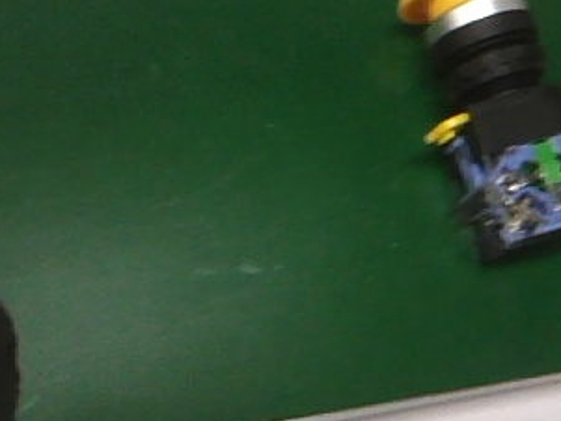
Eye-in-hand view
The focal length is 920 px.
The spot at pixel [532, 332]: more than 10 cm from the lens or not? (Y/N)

Y

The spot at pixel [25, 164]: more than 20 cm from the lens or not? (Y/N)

Y

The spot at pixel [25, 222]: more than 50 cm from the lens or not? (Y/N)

N

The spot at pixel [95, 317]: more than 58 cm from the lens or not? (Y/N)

N

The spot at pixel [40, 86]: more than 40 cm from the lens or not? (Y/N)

N

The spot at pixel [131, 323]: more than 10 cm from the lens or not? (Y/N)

Y

